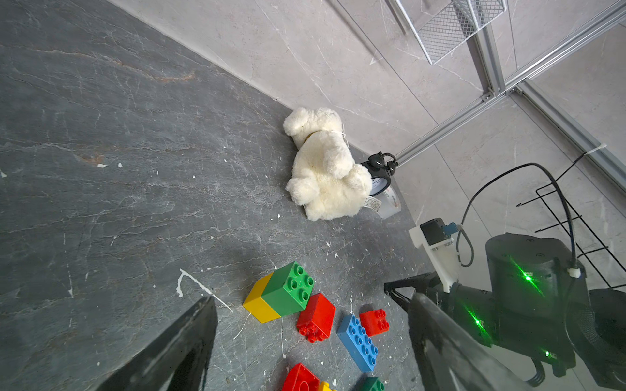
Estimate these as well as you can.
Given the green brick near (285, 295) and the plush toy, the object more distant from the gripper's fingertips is the plush toy.
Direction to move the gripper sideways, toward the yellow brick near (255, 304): left.
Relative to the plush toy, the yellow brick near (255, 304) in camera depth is closer.
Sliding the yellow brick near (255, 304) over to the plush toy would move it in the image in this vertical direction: up.
